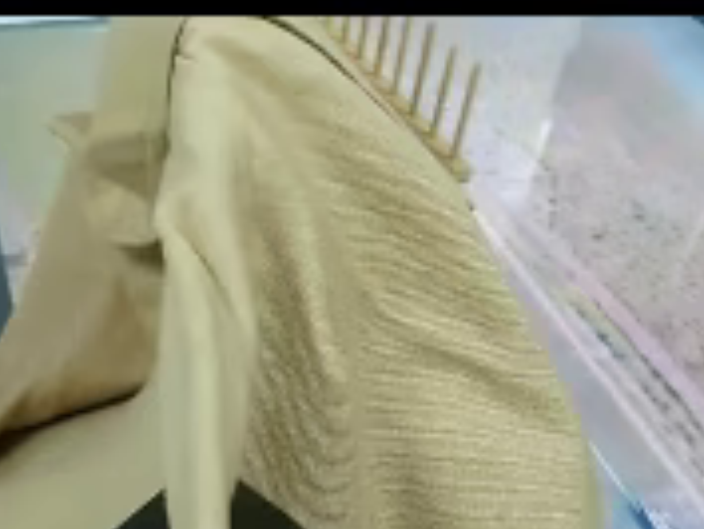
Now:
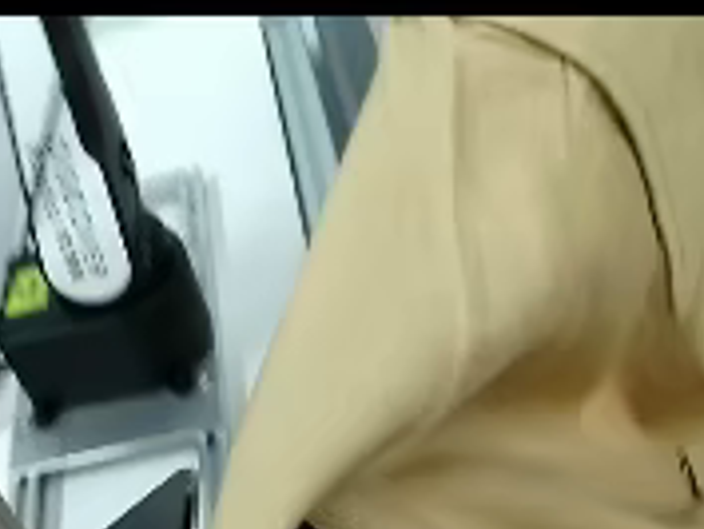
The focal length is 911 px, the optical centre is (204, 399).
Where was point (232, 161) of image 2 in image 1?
out of view
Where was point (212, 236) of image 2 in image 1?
out of view
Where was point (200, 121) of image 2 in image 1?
out of view
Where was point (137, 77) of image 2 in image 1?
out of view
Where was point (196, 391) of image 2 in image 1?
out of view
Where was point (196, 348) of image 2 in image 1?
out of view
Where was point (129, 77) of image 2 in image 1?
out of view
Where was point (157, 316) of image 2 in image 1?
out of view
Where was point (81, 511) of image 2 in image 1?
out of view
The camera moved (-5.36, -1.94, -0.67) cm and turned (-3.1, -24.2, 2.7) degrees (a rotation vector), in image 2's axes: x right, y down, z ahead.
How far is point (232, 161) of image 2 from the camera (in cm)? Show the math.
In image 1: out of view, so can't triangulate
Depth ~ 87.7 cm
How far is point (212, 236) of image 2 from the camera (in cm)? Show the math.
In image 1: out of view, so can't triangulate
Depth ~ 79.9 cm
